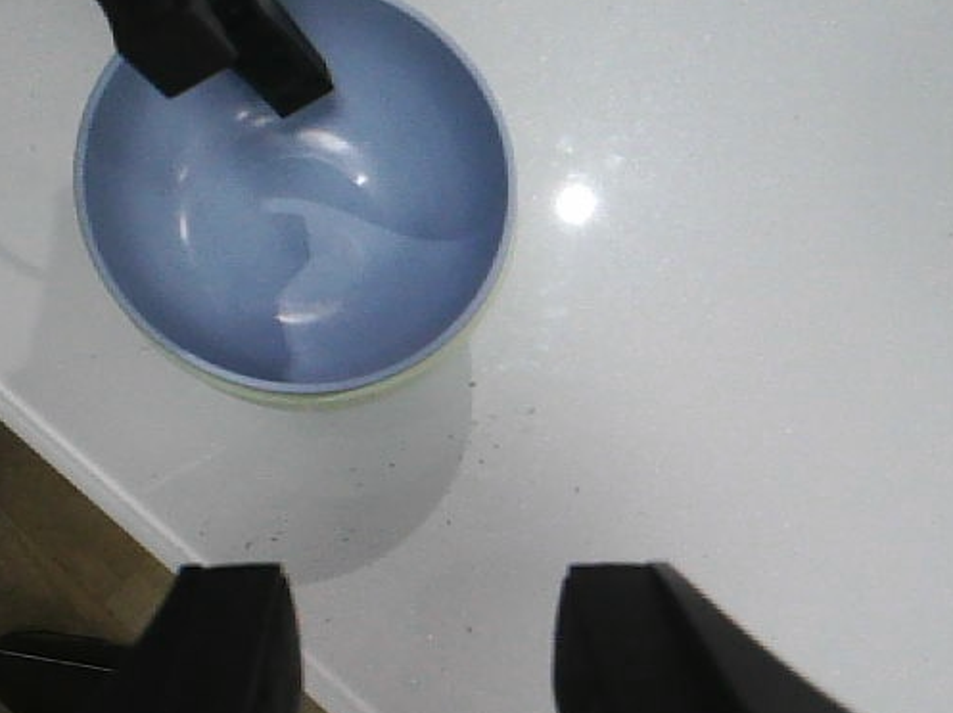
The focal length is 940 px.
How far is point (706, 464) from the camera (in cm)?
33.9
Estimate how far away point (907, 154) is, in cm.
38.4
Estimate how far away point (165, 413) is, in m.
0.347
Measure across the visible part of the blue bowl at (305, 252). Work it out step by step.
True size ~ 13.5 cm
Edges: (113, 292), (487, 94)
Size in the image = sqrt((487 - 113)**2 + (292 - 94)**2) = 423 px
